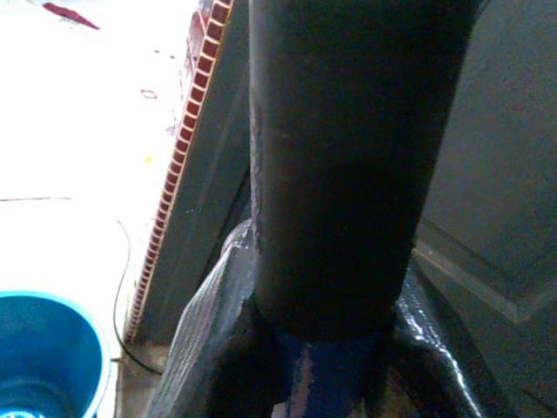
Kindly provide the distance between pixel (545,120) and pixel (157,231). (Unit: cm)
54 cm

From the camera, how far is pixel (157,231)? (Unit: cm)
59 cm

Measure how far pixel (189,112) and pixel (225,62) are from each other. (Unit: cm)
8 cm

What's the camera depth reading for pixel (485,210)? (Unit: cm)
41 cm

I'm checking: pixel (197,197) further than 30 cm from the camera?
Yes

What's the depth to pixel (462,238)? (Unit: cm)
44 cm

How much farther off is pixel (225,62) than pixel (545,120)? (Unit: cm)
7 cm

